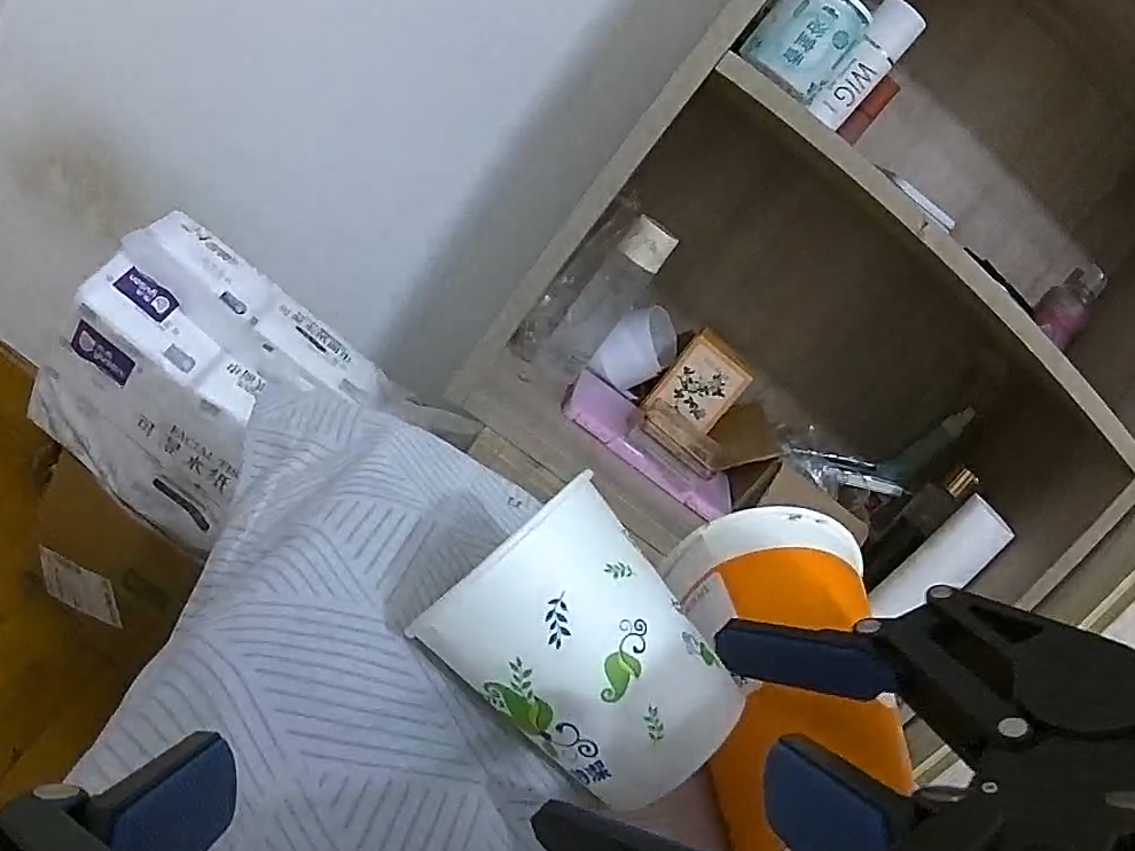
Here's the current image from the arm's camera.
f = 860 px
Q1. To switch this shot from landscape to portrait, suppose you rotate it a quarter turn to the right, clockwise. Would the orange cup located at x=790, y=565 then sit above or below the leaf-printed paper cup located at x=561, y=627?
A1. Below

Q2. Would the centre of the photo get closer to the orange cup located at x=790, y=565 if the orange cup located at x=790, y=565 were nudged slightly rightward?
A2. No

